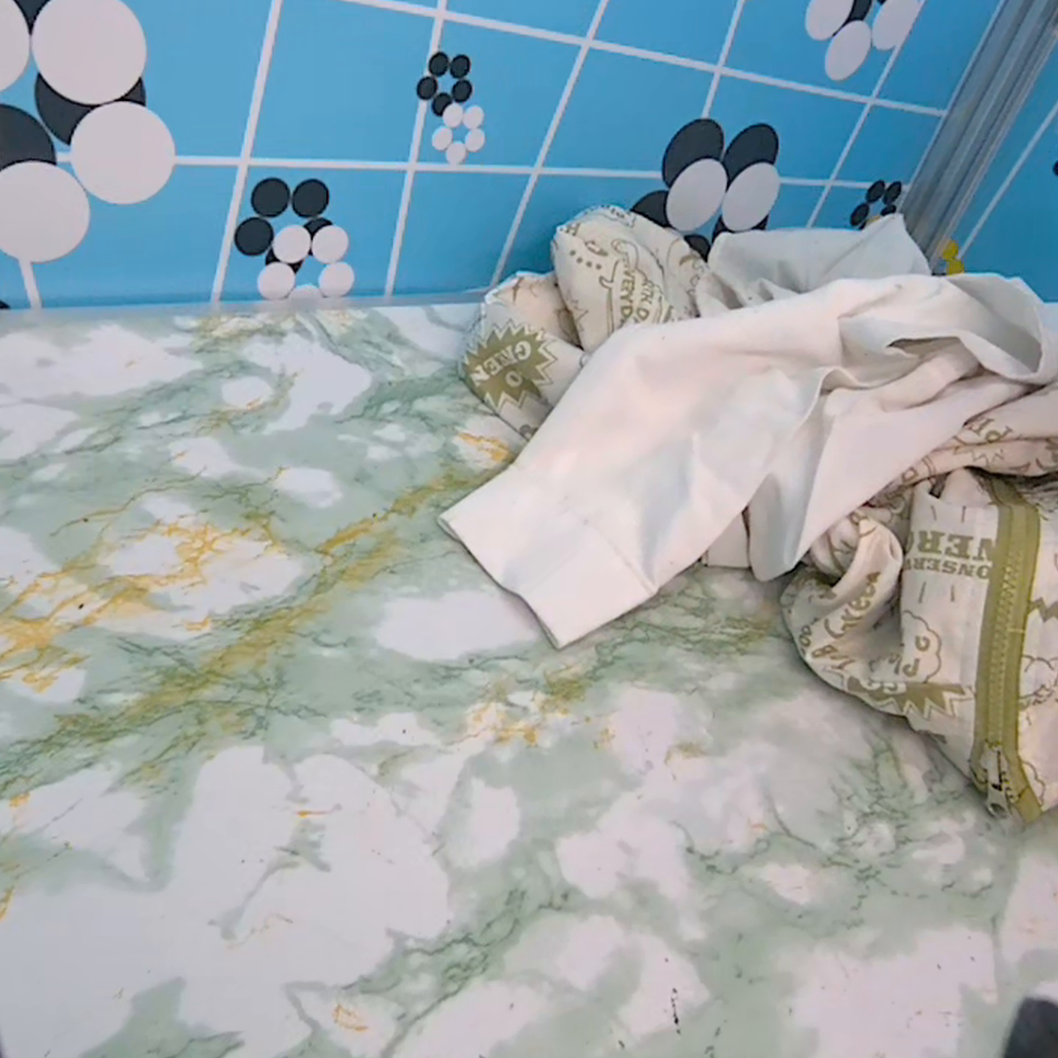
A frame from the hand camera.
**Which half of the picture would contain the part of the plain white cloth at column 729, row 426, right or left, after a flip that keeps the left and right edges where they are?**
right

**Should the camera swing left or right to carry the plain white cloth at column 729, row 426 away from the centre of the view?**
left

